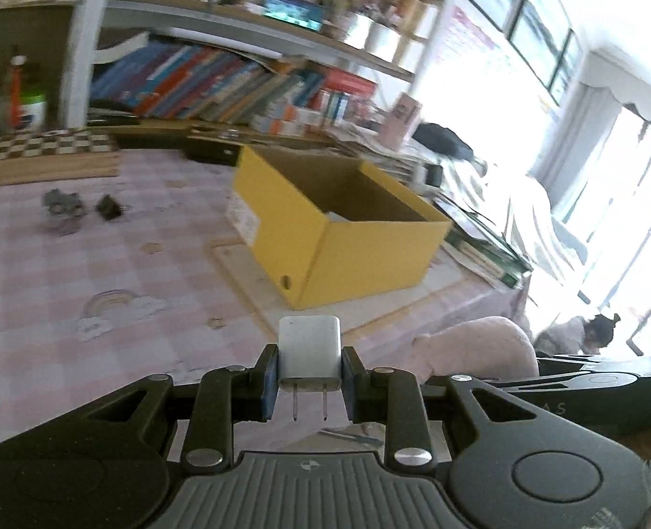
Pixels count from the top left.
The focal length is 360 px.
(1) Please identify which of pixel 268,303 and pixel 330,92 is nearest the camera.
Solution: pixel 268,303
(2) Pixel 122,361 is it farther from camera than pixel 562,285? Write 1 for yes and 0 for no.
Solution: 0
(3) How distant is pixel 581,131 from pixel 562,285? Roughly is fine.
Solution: 200cm
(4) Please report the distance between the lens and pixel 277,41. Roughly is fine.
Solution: 84cm
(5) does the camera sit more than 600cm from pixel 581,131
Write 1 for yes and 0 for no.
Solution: 0
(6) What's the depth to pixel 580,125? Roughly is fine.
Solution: 289cm
